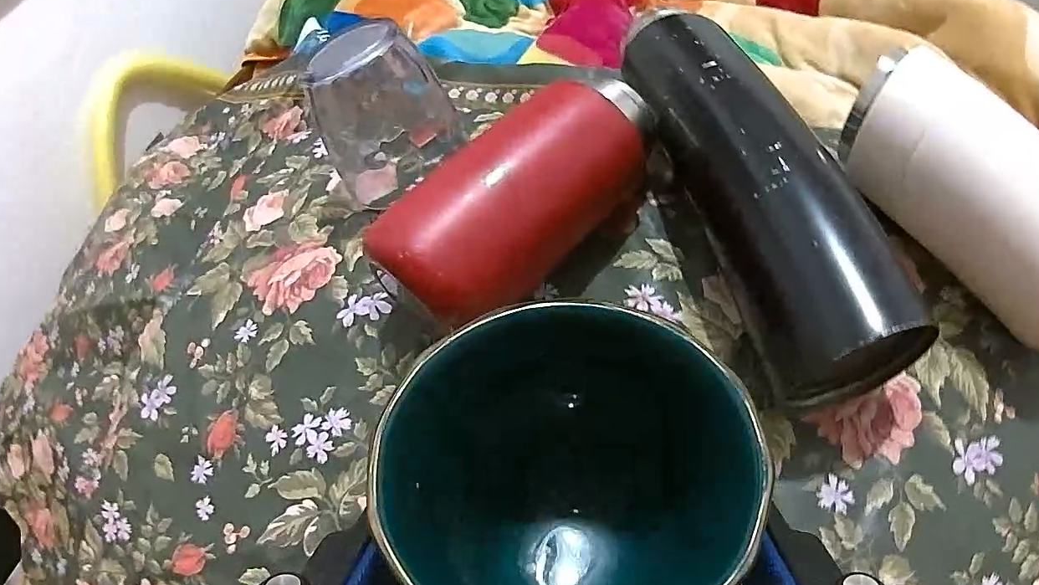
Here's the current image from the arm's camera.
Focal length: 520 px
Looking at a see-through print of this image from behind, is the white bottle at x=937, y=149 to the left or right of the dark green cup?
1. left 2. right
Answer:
1
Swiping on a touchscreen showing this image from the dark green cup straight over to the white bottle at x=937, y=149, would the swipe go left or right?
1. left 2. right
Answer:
2
